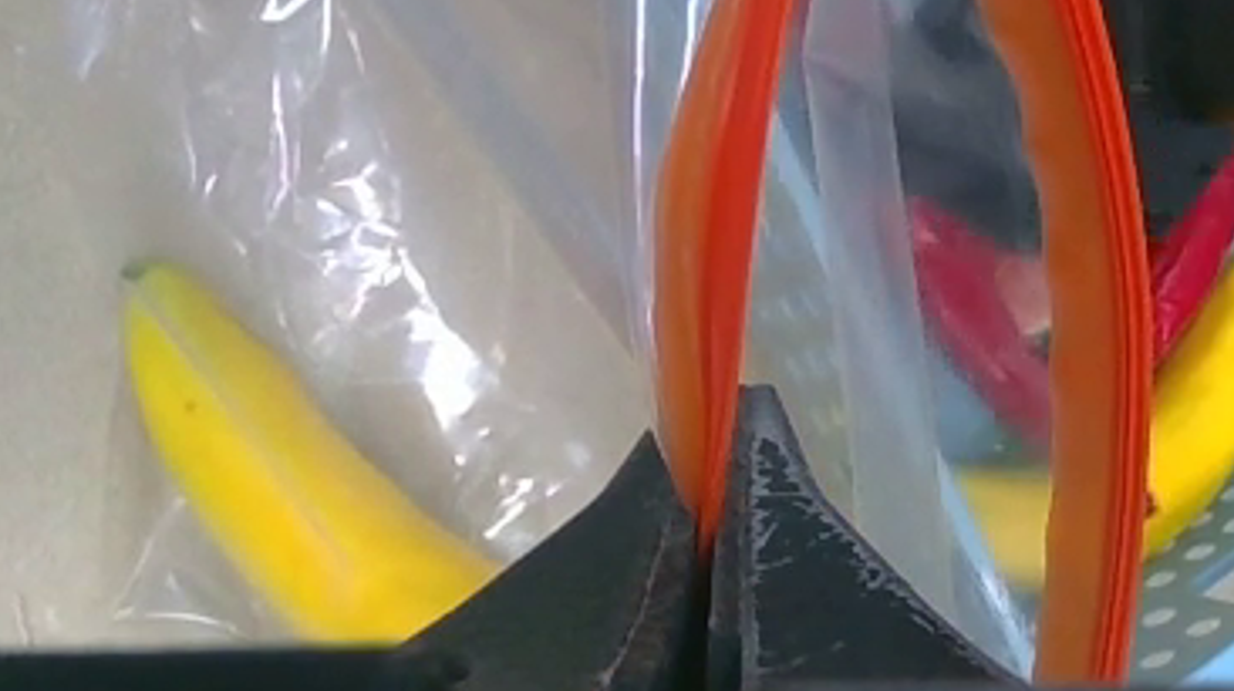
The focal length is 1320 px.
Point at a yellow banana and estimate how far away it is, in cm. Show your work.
Position in the image: (325, 537)
Endpoints: (209, 526), (319, 413)
Size in the image = sqrt((319 - 209)^2 + (526 - 413)^2) = 158 px
True size: about 3.1 cm
Distance from the camera = focal length * true size / size in the image = 1320 * 3.1 / 158 = 25.9 cm
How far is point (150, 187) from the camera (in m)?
0.302
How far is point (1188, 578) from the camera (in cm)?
33.0
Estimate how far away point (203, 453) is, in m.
0.274
